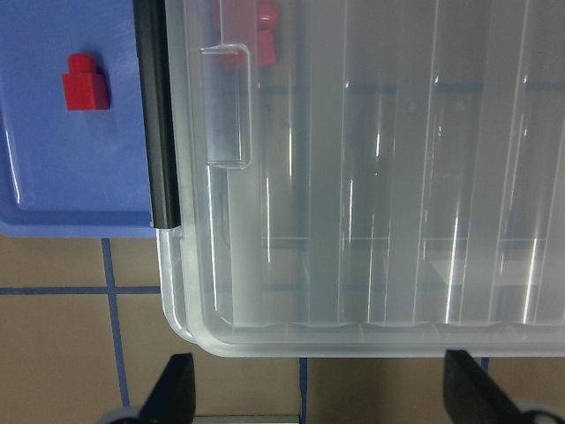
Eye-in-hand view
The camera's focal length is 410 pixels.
Which is closer to where the photo was taken from, the surface at <551, 342> or the surface at <131, 411>? Return JSON.
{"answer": "surface at <551, 342>"}
What's the straight distance from the surface at <532, 360> over to the surface at <551, 342>? Give it in cm. Return JSON.
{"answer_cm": 27.6}
Distance of the surface at <144, 208> relative to the surface at <131, 411>? Give it in cm. Return JSON.
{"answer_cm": 27.5}
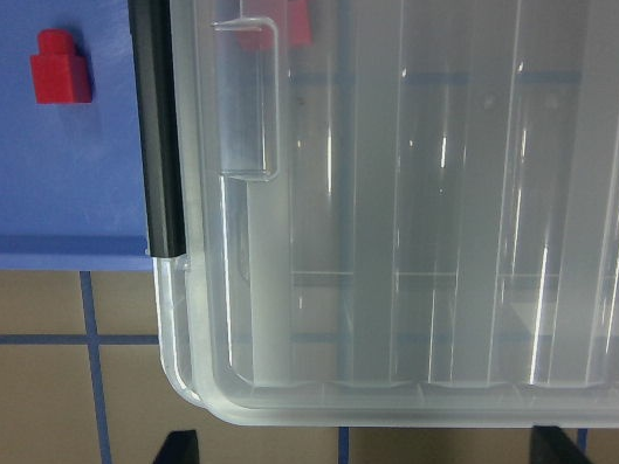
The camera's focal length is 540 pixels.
Which is closer to where the photo was taken from, the surface at <171, 222> or the surface at <138, 248>? Return JSON.
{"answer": "surface at <171, 222>"}
What's the straight distance from the surface at <12, 262> over to the surface at <163, 220>? Give it in cm. Return JSON.
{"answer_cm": 24.5}
Distance of the surface at <146, 163> relative to the surface at <138, 248>? Give it in cm. Return JSON.
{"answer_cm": 19.6}
